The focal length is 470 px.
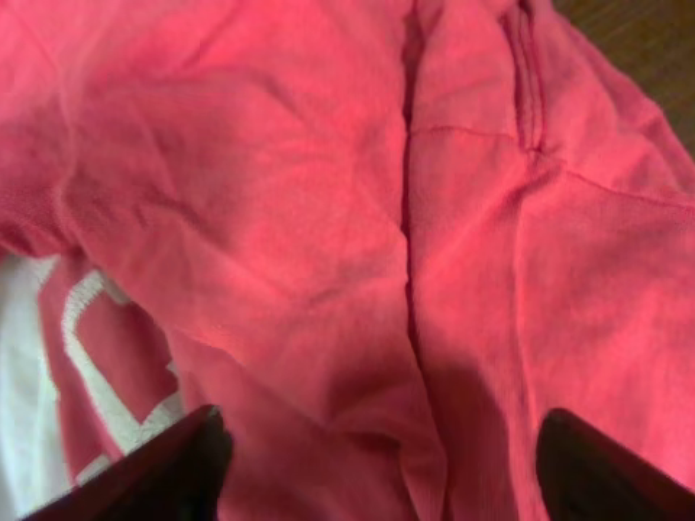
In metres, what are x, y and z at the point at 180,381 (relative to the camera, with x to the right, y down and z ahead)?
(-0.039, 0.028, 0.113)

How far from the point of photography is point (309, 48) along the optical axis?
14.2 centimetres

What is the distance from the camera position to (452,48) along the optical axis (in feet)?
0.466

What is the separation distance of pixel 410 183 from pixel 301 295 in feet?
0.146

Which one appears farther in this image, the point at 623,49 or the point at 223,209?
the point at 623,49

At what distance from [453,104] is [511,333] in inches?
2.66

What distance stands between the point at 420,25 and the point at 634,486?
5.60 inches

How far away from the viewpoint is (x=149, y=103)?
13.6 centimetres

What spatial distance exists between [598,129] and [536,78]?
2.5 centimetres

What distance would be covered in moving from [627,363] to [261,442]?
0.312 ft

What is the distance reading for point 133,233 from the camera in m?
0.127

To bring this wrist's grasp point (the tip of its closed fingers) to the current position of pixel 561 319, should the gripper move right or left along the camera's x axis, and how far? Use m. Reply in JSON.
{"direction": "right", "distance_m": 0.051}

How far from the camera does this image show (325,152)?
0.424 ft

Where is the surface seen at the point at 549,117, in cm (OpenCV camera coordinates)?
(6.1, -4.3, 13.6)

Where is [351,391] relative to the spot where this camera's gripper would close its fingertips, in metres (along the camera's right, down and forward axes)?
(-0.006, -0.005, 0.012)

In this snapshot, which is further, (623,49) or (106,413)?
(623,49)

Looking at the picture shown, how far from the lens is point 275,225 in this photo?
12.1 centimetres

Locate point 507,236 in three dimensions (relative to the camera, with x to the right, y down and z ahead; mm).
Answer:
(45, -7, 129)

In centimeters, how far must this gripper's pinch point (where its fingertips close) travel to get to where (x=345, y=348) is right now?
2.2

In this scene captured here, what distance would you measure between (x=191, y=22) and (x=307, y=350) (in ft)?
0.336

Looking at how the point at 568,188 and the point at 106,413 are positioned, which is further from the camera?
the point at 568,188

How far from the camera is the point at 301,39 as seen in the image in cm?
14.3

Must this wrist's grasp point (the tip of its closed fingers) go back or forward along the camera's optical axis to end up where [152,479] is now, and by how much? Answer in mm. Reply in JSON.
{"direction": "back", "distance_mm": 27}

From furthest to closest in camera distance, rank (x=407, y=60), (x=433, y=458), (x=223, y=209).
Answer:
(x=407, y=60)
(x=223, y=209)
(x=433, y=458)

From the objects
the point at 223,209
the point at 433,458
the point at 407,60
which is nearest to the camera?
the point at 433,458

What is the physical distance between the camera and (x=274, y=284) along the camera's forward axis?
0.115 m

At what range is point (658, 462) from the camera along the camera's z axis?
4.35 inches
